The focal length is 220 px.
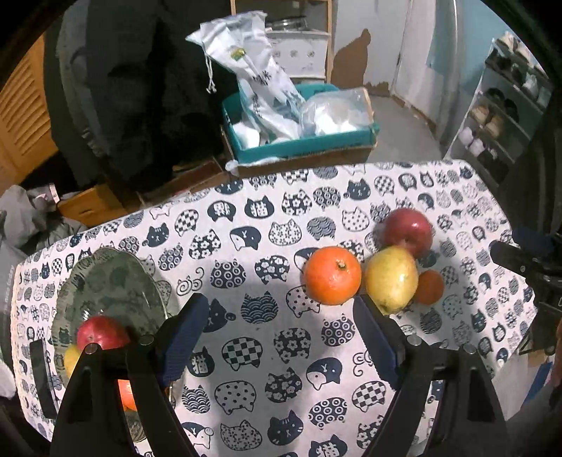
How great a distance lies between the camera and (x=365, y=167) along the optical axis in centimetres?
31.9

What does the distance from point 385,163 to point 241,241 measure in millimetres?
274

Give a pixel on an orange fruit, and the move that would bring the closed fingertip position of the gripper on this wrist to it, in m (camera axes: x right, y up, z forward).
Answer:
(126, 391), offset (-0.144, -0.111, -0.006)

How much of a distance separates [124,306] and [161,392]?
10.22 inches

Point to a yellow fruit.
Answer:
(72,357)

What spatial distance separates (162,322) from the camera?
0.711ft

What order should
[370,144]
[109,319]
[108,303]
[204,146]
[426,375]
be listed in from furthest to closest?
[204,146] > [370,144] > [108,303] > [109,319] > [426,375]

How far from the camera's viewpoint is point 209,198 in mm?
280

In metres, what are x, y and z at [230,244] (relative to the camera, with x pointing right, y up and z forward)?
(-0.058, -0.008, 0.251)

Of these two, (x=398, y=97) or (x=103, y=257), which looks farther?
(x=398, y=97)

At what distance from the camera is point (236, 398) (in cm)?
16.4

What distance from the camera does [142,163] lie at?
16.67 inches

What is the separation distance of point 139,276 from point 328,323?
9.65 inches

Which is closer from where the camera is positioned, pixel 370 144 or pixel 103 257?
pixel 103 257

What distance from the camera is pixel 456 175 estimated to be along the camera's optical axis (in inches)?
13.13

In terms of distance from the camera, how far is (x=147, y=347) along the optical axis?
0.064 m

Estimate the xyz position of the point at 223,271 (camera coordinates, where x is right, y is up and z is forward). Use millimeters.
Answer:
(-61, -38, 229)

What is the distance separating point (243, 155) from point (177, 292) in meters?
0.287

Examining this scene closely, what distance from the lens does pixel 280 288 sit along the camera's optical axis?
0.782ft
